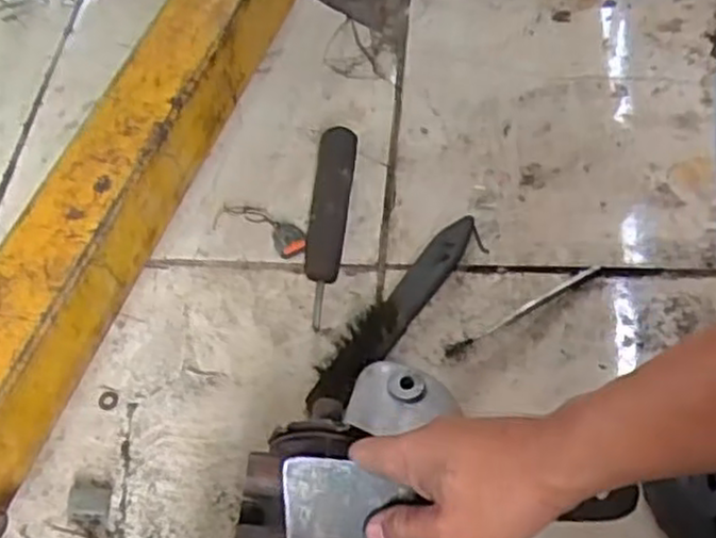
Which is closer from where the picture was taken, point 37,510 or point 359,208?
point 37,510

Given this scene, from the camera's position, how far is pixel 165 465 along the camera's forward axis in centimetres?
64.3

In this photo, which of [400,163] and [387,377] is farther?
[400,163]

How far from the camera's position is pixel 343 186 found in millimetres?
740

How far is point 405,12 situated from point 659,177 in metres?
0.343

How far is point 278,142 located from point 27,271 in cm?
33.0

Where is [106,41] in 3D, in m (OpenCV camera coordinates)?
(-0.284, -0.257, 0.911)

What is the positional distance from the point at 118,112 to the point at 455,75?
14.91 inches

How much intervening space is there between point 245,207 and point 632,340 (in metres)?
0.375

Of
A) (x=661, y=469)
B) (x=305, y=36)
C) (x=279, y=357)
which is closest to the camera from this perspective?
(x=661, y=469)

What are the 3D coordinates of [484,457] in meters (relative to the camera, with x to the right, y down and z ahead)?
(0.062, 0.093, 0.386)

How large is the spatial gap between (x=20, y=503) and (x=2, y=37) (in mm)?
543

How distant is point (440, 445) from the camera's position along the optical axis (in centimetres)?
40.4

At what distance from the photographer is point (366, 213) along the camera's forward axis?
76.1 centimetres

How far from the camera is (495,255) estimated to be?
728 mm

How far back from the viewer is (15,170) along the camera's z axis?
2.650 feet

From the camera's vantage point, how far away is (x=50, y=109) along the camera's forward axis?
33.60 inches

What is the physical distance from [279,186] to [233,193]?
4.8 centimetres

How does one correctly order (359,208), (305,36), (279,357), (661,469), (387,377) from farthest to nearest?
(305,36) → (359,208) → (279,357) → (387,377) → (661,469)

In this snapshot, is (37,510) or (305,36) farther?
(305,36)

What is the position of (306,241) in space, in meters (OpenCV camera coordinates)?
(-0.047, -0.025, 0.736)

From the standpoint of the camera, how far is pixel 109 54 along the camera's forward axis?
35.41 inches

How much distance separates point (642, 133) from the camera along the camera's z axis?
2.545 feet
